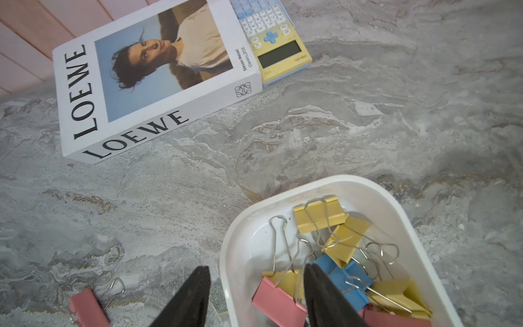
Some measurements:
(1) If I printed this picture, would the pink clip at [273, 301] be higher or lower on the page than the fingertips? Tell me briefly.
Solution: In the picture, the pink clip at [273, 301] appears lower than the fingertips.
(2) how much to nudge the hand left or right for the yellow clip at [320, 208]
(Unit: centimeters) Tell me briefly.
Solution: Around 6.9 cm right.
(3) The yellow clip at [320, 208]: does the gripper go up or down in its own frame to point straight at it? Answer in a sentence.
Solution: In the end effector's frame, pointing straight at the yellow clip at [320, 208] requires the gripper to move down.
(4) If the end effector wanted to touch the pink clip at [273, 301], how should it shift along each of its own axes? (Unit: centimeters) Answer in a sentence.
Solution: The TCP reaches the pink clip at [273, 301] after a tool-frame translation of 1.6 cm right, 10.0 cm down and 4.1 cm forward.
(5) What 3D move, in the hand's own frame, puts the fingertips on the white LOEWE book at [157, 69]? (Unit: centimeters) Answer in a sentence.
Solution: Move 13.1 cm left, 8.6 cm up and 20.7 cm forward.
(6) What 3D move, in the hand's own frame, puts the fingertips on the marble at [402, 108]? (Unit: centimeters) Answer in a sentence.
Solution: The TCP reaches the marble at [402, 108] after a tool-frame translation of 18.7 cm right, 4.5 cm up and 17.9 cm forward.
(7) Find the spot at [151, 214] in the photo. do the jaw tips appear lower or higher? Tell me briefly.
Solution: The jaw tips are lower in the photo.
